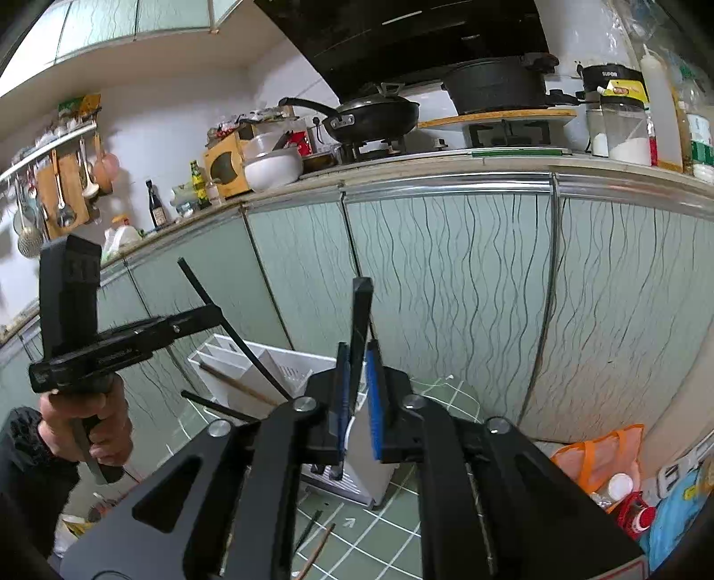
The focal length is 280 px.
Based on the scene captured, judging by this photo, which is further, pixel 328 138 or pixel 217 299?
pixel 328 138

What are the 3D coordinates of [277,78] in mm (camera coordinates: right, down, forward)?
(-429, -1167, 1178)

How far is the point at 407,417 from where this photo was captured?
0.249ft

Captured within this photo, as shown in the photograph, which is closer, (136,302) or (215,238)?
(136,302)

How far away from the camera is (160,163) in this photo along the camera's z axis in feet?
3.333

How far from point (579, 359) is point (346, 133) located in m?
0.846

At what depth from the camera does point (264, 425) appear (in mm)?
69

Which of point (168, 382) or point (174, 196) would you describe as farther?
point (174, 196)

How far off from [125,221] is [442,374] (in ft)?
4.453

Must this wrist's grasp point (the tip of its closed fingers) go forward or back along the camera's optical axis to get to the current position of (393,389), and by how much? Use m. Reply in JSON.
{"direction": "back", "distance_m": 0.038}

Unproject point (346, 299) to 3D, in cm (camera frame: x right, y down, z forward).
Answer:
(-2.1, 3.7, 76.9)

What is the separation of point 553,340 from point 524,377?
0.132m

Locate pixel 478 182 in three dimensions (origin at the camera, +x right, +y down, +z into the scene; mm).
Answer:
(213, -178, 413)

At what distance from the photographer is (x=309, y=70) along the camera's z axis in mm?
1060

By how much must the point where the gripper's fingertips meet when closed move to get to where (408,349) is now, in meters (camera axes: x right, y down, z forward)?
(0.145, 0.132, 0.582)

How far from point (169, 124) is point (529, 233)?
157.7 centimetres

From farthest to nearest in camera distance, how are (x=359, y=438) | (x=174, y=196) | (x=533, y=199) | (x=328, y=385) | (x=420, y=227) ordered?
(x=174, y=196), (x=420, y=227), (x=533, y=199), (x=359, y=438), (x=328, y=385)

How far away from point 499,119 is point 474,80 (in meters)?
0.125

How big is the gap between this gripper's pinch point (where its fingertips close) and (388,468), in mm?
227

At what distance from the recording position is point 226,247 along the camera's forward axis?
2.807ft

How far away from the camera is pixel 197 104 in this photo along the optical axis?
108.0cm

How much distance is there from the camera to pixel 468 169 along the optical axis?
41.5cm

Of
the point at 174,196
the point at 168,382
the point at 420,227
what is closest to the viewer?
the point at 420,227

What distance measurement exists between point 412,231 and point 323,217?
24.4cm

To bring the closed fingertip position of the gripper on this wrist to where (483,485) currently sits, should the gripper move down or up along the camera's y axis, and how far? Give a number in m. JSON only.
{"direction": "down", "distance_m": 0.017}

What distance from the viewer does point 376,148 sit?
2.940ft

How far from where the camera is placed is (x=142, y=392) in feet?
2.072
